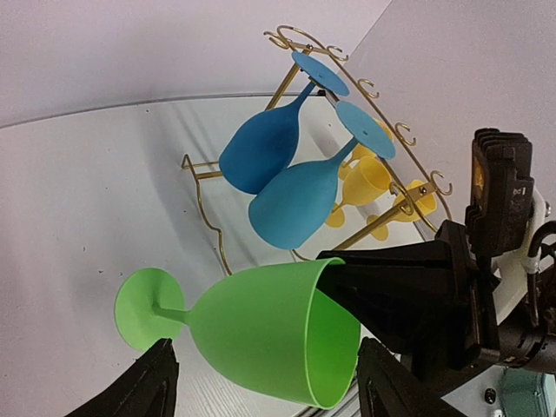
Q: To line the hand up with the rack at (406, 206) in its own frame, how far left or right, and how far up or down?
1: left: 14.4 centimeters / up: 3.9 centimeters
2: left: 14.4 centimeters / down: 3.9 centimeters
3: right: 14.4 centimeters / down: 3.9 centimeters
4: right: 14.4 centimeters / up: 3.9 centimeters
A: 3
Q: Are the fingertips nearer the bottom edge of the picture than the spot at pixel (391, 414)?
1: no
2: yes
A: 1
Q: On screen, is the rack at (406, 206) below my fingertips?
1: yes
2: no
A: 2
